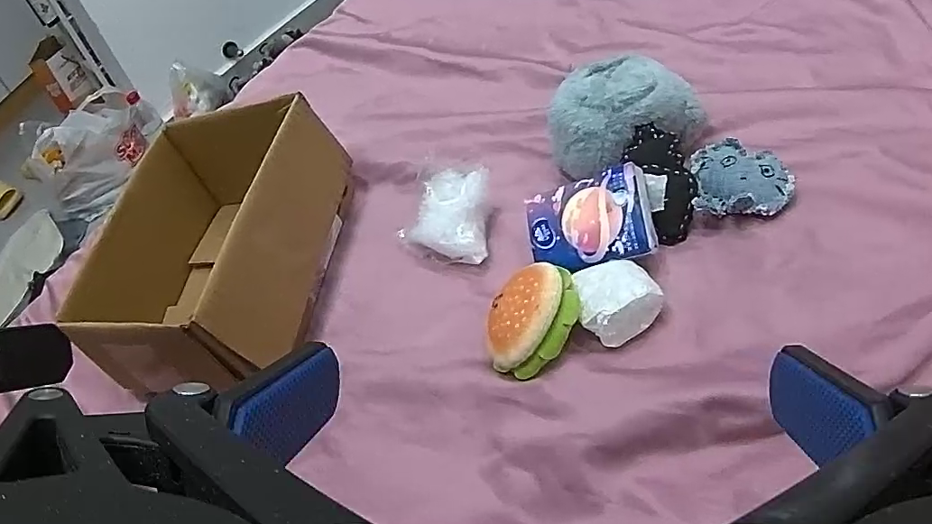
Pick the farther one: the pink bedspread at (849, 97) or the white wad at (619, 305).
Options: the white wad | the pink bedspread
the pink bedspread
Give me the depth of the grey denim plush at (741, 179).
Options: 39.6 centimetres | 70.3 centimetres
39.6 centimetres
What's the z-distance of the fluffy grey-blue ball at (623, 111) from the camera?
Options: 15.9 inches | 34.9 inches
15.9 inches
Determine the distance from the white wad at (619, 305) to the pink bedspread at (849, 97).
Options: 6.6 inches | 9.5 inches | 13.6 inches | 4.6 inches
9.5 inches
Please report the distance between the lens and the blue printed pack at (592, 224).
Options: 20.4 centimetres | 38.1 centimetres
38.1 centimetres
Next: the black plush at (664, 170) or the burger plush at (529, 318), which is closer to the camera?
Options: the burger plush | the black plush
the burger plush
